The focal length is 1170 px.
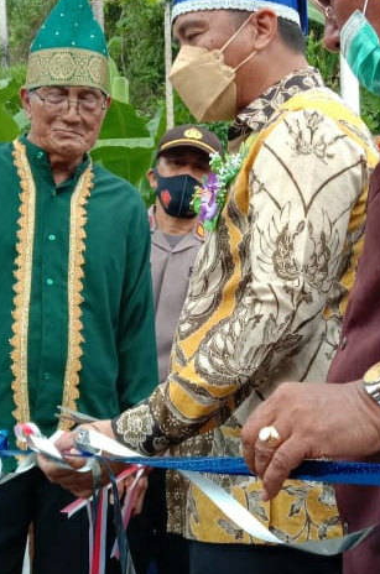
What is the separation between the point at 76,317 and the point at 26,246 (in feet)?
0.84

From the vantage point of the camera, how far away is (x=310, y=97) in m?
2.56

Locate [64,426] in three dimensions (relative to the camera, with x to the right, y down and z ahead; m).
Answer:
(-0.36, 0.40, 3.36)

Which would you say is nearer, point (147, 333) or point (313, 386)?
point (313, 386)

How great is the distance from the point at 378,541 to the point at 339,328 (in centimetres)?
75

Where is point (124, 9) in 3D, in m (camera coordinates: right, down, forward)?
(-1.27, -5.39, 22.59)

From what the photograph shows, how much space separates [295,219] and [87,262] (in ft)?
4.24

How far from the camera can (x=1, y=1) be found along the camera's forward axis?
27465 millimetres

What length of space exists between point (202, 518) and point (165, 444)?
0.25 meters

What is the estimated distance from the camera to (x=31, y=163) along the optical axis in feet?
11.9

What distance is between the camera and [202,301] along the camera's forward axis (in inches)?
102

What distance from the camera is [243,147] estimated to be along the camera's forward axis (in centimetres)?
257

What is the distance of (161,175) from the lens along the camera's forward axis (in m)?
5.25

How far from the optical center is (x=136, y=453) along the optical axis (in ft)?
7.97

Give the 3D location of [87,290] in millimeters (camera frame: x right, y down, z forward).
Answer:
(-308, 9, 3508)

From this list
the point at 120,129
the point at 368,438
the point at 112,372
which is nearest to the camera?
the point at 368,438

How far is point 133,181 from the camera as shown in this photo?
8254mm

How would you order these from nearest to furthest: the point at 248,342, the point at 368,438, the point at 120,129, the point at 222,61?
1. the point at 368,438
2. the point at 248,342
3. the point at 222,61
4. the point at 120,129

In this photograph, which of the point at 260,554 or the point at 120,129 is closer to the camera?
the point at 260,554

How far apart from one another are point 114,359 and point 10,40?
28701 millimetres

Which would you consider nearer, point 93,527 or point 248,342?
point 248,342

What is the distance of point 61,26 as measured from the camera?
376 cm

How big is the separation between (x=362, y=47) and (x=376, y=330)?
53 centimetres
